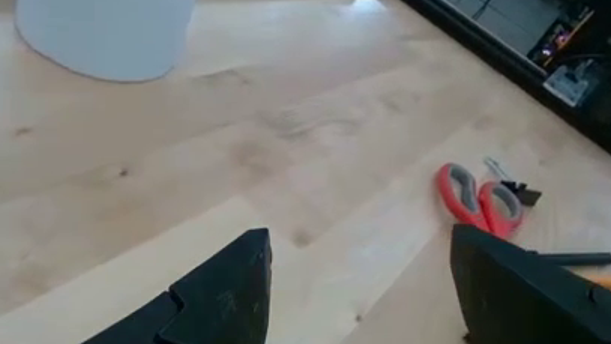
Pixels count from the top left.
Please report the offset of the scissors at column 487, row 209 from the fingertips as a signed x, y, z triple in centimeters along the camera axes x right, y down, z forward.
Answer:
11.5, 1.9, 24.0
